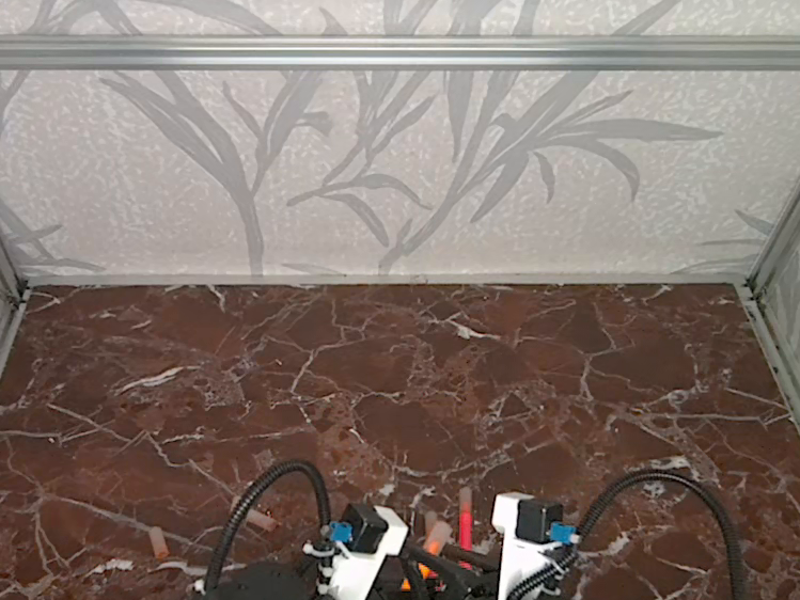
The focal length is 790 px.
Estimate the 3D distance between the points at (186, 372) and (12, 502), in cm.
28.4
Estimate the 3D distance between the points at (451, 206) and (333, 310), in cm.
23.6
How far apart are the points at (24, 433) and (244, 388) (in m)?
0.301
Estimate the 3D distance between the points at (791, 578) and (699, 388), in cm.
28.4
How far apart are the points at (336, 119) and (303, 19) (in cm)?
14.5
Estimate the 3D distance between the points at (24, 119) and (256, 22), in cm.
34.7
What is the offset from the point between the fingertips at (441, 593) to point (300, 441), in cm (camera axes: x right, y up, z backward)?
-15.0, 9.7, -34.6
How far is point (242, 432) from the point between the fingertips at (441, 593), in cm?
43.0
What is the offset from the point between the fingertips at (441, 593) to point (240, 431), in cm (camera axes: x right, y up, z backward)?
-23.2, 10.9, -35.5
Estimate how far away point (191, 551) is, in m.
0.949
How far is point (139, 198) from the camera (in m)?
1.159
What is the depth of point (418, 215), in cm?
119.9
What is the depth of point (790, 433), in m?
1.068
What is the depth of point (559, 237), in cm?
123.2
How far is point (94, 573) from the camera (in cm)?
93.2
